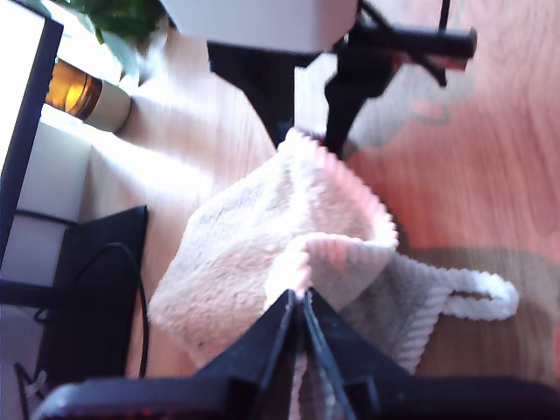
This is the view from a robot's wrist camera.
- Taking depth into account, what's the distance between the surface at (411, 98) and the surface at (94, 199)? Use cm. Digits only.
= 42
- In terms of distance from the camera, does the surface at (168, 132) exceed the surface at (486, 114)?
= yep
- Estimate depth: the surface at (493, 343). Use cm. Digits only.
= 19
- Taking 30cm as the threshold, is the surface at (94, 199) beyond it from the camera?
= yep
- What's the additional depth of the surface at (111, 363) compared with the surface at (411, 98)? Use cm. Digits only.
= 12
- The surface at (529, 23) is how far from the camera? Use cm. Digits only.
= 22
